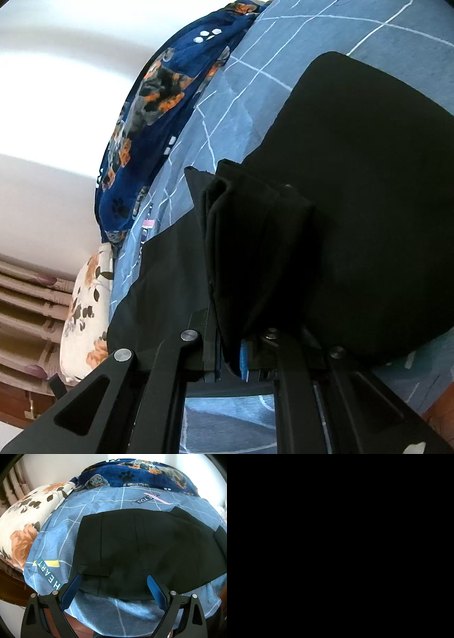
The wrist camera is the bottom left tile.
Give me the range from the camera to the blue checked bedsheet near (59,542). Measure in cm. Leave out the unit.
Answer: 17.9
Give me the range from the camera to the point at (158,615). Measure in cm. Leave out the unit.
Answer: 9.8
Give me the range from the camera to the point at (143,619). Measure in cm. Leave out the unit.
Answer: 10.3
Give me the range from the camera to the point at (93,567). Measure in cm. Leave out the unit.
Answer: 13.0
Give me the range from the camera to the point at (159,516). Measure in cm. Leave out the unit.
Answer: 17.5
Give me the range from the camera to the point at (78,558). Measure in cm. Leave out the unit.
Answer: 13.5
